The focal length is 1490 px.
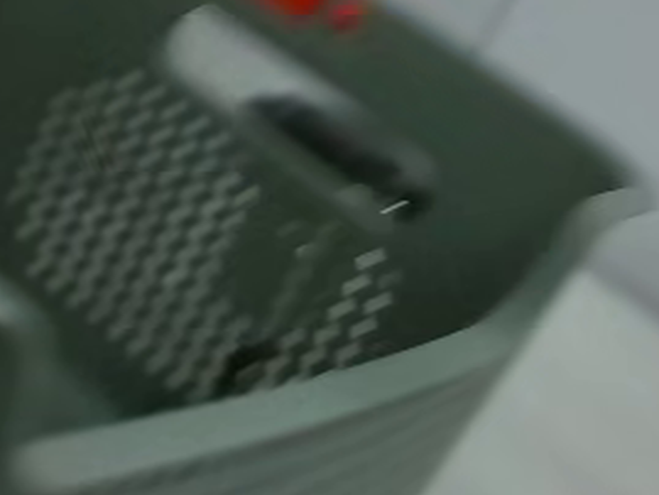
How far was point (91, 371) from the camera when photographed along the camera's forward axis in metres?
0.533

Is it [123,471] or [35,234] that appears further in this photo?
[35,234]

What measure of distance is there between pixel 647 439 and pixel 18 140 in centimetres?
38.9

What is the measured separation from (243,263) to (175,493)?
248 mm

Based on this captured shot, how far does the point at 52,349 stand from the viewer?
1.772 feet

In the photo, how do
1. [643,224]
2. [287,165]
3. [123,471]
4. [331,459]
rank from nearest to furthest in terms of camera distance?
[123,471], [331,459], [287,165], [643,224]

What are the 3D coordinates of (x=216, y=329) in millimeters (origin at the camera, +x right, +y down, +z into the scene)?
(-39, 28, 510)

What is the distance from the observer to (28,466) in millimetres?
224

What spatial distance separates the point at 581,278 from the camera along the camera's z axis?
0.934 m

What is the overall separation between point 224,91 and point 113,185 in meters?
0.054

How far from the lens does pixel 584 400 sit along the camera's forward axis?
768 millimetres

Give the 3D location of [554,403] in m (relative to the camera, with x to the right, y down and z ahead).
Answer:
(0.111, 0.077, 0.747)

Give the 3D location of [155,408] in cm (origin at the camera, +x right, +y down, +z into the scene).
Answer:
(-6.1, 5.7, 52.4)

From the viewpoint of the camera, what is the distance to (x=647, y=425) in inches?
30.87

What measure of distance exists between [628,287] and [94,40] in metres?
0.535

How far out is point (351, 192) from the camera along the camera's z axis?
1.581 feet

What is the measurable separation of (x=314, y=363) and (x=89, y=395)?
0.298ft

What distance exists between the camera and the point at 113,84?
0.513m

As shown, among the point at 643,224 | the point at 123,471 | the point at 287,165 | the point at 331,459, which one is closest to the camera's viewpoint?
the point at 123,471

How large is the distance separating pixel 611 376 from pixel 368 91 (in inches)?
15.28

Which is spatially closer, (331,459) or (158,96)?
(331,459)

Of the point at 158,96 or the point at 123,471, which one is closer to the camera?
the point at 123,471

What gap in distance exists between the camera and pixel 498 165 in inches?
17.92
